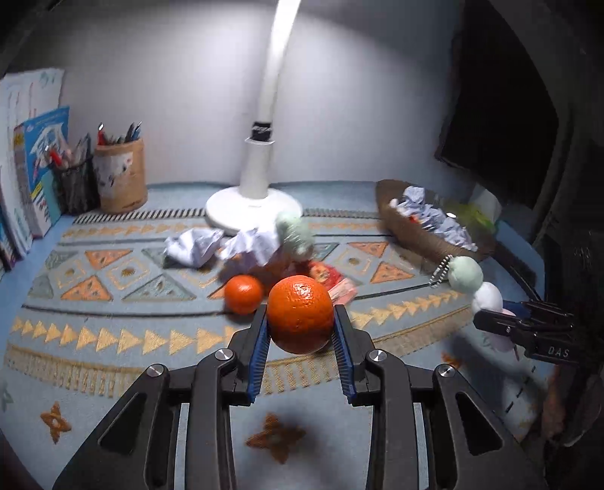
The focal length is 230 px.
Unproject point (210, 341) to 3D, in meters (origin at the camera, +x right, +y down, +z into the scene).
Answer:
(-0.082, 0.082, 0.190)

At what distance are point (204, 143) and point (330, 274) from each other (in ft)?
1.097

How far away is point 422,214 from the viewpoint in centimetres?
43.9

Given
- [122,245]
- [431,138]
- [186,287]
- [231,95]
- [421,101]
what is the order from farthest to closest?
[431,138]
[421,101]
[231,95]
[122,245]
[186,287]

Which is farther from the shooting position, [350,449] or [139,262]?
[139,262]

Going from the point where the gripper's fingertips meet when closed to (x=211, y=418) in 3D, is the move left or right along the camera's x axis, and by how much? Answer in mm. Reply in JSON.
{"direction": "left", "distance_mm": 23}

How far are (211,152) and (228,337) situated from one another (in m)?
0.348

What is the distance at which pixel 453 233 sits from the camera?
37.8cm

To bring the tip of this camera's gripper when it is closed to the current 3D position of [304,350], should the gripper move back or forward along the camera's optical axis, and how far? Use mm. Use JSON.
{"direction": "back", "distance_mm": 24}

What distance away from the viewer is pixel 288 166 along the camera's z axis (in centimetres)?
45.6

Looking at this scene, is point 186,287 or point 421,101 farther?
point 421,101

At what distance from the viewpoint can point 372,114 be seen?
0.426m

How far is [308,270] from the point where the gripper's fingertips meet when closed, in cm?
13.0

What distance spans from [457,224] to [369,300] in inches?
12.08

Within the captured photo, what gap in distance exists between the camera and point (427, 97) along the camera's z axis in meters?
0.416

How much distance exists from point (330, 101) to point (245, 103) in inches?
6.53

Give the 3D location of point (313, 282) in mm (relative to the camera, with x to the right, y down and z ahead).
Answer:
(6, 15, 112)

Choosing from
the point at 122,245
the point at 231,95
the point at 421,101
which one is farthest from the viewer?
the point at 421,101

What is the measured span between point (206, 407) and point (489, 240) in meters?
0.510

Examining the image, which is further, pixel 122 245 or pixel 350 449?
pixel 122 245

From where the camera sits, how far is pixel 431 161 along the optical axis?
0.543m

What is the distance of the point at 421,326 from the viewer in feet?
0.814

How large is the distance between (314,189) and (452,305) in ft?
1.186

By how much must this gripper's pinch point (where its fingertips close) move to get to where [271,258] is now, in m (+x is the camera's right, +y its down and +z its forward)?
(-0.027, -0.029, 0.096)

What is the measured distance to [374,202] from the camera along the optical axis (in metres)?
0.521

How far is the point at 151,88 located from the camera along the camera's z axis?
27.3 centimetres

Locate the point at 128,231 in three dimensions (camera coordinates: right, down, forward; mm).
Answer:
(-263, -32, 284)
